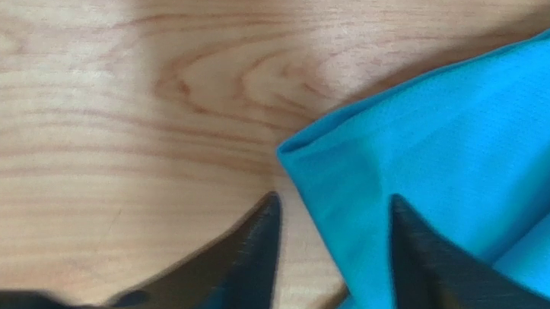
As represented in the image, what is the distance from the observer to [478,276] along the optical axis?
0.273 feet

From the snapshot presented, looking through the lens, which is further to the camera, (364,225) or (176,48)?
(364,225)

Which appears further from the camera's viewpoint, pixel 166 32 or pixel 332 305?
pixel 332 305

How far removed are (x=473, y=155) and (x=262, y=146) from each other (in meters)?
0.065

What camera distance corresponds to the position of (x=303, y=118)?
14.3 centimetres

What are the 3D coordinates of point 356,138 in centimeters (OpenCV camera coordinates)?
(2.4, -0.5, 14.2)

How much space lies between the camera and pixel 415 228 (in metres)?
0.111

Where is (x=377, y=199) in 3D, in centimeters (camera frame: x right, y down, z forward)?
(3.2, 1.4, 14.9)

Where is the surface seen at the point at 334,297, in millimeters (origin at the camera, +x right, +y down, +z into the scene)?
(22, 52, 178)

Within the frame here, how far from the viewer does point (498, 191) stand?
153 millimetres

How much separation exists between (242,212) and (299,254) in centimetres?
2.6

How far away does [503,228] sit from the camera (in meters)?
0.158

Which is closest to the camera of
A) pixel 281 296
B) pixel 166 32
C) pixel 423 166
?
pixel 166 32

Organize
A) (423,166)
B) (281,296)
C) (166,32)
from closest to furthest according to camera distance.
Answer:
(166,32)
(423,166)
(281,296)

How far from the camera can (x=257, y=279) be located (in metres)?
0.101

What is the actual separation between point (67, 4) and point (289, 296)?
11.4cm

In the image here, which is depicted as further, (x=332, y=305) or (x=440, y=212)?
(x=332, y=305)

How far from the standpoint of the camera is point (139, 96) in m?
0.133

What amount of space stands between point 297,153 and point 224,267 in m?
0.058

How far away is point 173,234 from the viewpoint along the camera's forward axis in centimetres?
15.5

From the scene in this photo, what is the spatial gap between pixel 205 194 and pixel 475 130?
3.28 inches

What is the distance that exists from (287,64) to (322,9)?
0.058 ft

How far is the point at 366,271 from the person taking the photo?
0.157 metres
